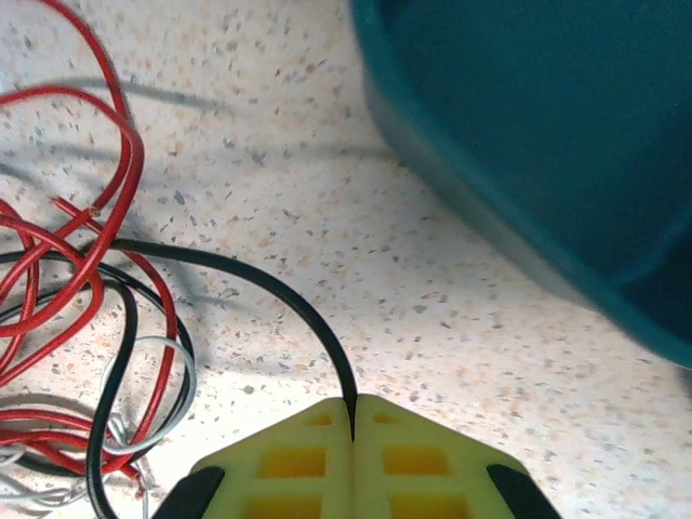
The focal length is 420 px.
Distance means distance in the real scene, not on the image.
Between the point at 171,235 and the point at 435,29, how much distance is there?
122 millimetres

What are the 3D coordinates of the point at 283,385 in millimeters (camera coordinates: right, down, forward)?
(-24, 45, 157)

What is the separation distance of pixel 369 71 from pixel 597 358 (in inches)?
5.73

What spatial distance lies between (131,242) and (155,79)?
0.06 meters

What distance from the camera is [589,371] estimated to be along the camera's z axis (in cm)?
16.8

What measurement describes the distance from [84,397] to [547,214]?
0.603 ft

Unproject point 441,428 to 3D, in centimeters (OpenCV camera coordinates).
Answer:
(1.7, 2.9, 7.5)

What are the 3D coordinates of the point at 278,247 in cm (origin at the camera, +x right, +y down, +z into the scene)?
(-2.5, -0.6, 15.5)

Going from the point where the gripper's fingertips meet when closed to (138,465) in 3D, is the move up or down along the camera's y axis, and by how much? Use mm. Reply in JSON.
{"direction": "down", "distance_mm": 39}

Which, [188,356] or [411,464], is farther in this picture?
[188,356]

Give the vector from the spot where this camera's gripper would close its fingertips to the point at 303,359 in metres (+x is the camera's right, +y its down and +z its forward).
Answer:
(-0.018, 0.001, 0.065)

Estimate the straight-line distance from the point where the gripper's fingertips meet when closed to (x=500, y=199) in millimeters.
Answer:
59

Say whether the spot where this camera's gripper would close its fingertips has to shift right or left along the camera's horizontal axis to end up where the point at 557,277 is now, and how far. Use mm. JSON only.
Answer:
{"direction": "right", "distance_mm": 50}

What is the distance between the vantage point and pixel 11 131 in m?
0.14

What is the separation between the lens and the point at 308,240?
15.6 centimetres

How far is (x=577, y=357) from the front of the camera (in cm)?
16.7

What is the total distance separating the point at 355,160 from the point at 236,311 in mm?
71

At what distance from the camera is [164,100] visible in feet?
0.49

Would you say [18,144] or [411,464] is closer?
[411,464]

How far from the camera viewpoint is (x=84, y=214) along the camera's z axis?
143 mm

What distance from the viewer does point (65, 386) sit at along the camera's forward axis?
15.0 cm

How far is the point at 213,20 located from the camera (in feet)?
0.49

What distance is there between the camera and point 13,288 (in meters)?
0.15

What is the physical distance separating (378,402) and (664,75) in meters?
0.17
